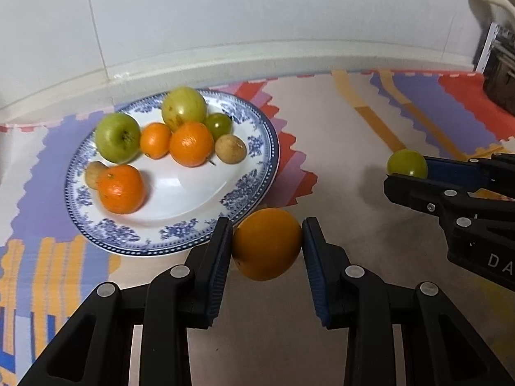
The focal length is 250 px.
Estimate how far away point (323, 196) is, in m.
0.209
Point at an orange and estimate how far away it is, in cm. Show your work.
Position in the image: (266, 245)
Opposite edges: (239, 270), (293, 216)
Span in the image = √((293 − 239)² + (270 − 216)²) = 76 px
Actual span ≈ 3.5 cm
Depth = focal length × actual span ÷ span in the image = 250 × 3.5 ÷ 76 = 11.5 cm
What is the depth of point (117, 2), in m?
0.215
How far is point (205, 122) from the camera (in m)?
0.242
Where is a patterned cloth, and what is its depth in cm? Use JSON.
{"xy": [339, 124], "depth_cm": 28.2}
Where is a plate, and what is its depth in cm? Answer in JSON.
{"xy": [181, 210], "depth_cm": 19.1}
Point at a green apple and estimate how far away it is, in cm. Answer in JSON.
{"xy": [117, 136], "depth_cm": 20.4}
